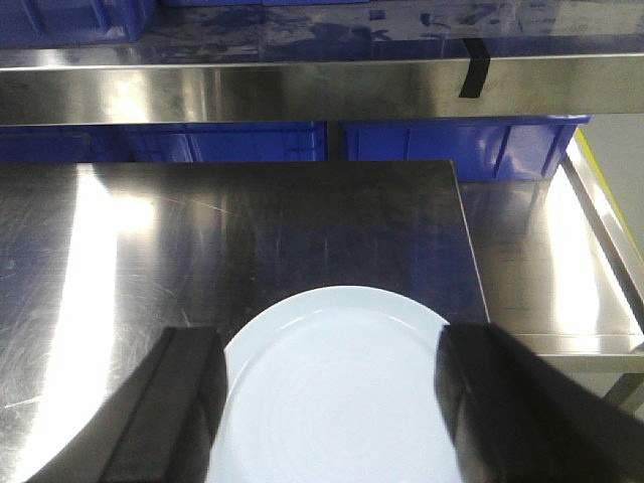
Q: I'd like the distance from the camera to the spot at pixel 382,230.
A: roughly 16.7 inches
Q: Ranking the spot at pixel 473,146 and the spot at pixel 488,469 by distance from the camera, which comes out farther?
A: the spot at pixel 473,146
Q: Along the viewing direction, how far away is the spot at pixel 615,363?
A: roughly 30.7 inches
Q: Please report the distance between the lens and the spot at pixel 441,187.
A: roughly 18.1 inches
Q: Please report the distance between the lens and the spot at pixel 291,299.
A: roughly 13.9 inches
Q: I'd like the distance from the camera to the spot at pixel 431,343.
A: roughly 13.4 inches
Q: Tell me how far it is between the spot at pixel 431,343 and the spot at pixel 382,230.
A: roughly 4.6 inches
